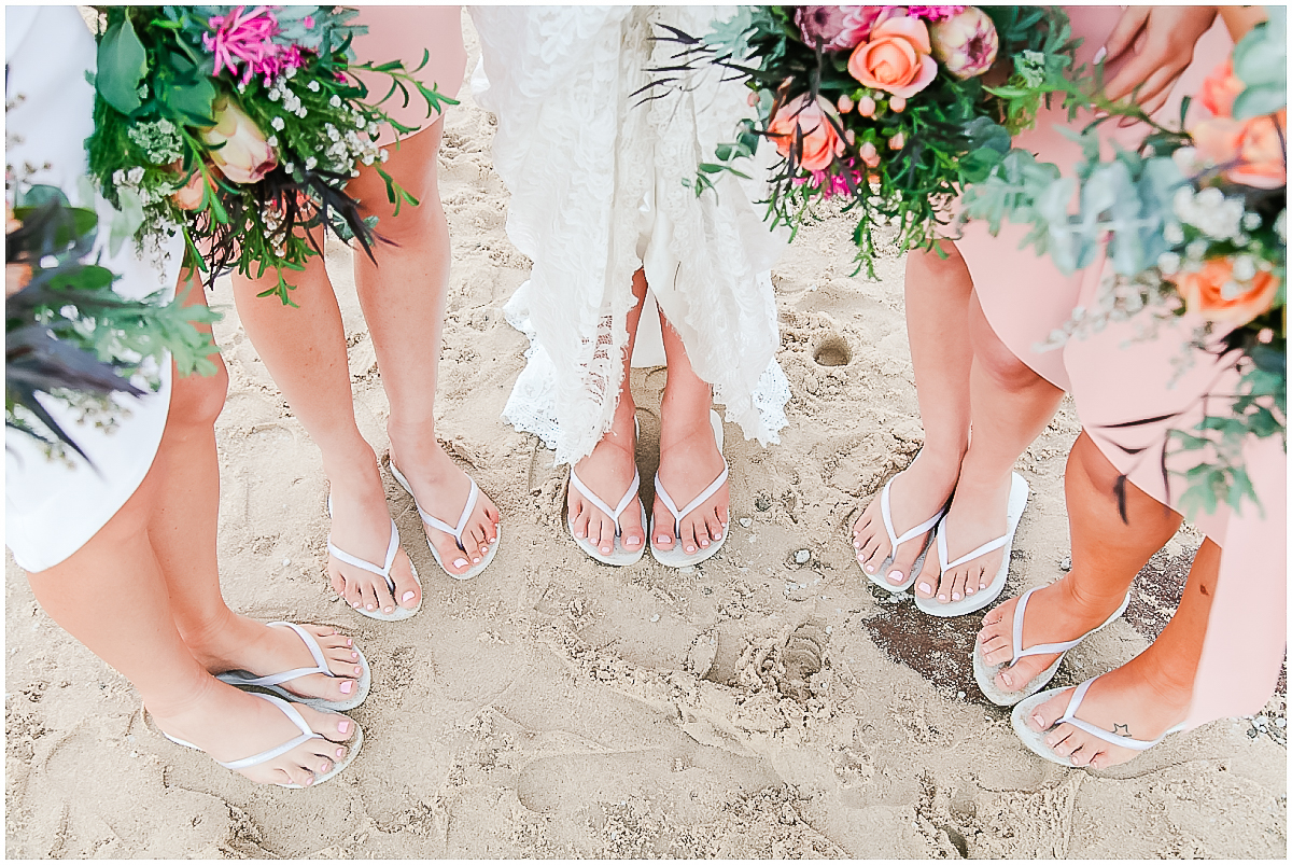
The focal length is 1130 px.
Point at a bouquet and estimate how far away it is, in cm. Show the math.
Position in the image: (1183, 243)
Opposite edges: (1137, 108), (1230, 503)
Span in pixels = √((1230 − 1137)² + (503 − 108)²) = 406 px
Physical span ≈ 28.0 cm
Depth = focal length × physical span / span in pixels = 1130 × 28.0 / 406 = 77.9 cm
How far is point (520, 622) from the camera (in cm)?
143.0
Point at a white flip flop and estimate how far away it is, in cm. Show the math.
Position in the image: (290, 743)
Opposite edges: (157, 730), (362, 743)
Span in pixels = √((362 − 157)² + (743 − 730)²) = 205 px
Physical span ≈ 23.5 cm
Depth = focal length × physical span / span in pixels = 1130 × 23.5 / 205 = 129.5 cm
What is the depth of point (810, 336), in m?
1.694
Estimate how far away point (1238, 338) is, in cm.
82.6
